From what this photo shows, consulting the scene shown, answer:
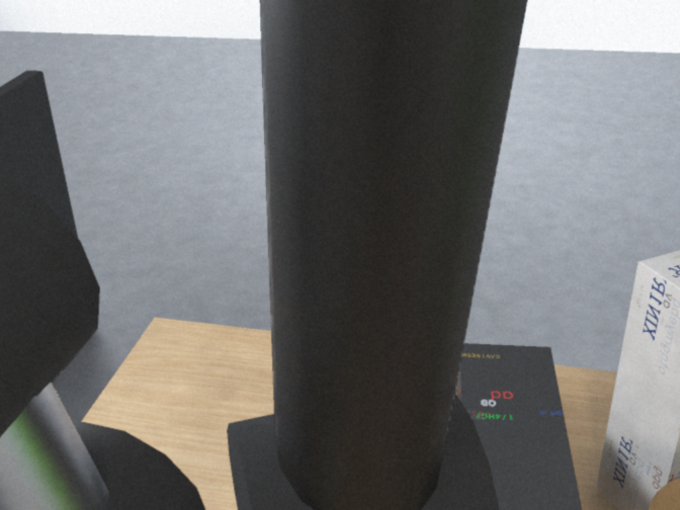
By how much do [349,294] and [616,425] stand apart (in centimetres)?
39.7

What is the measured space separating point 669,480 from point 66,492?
416mm

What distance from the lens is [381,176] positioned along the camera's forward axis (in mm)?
246

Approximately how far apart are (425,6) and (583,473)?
536 millimetres

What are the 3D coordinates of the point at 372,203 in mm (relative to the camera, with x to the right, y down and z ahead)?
(10, -15, 253)

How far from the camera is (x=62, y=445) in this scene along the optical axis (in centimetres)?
31.6

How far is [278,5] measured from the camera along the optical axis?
229mm

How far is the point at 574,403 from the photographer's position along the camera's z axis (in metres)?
0.733

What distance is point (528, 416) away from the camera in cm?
60.4

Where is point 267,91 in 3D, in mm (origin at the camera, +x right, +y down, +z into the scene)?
(-22, -50, 255)

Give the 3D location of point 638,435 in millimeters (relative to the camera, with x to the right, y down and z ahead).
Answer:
(206, 125, 586)

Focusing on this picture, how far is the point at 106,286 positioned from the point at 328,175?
2.529 m

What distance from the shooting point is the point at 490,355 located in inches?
26.20

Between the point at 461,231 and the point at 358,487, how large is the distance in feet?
0.445

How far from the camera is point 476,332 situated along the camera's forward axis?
2412mm

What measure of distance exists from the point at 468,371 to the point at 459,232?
39.6 centimetres

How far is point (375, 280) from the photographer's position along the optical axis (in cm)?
27.3

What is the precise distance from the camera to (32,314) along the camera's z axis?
11.59 inches
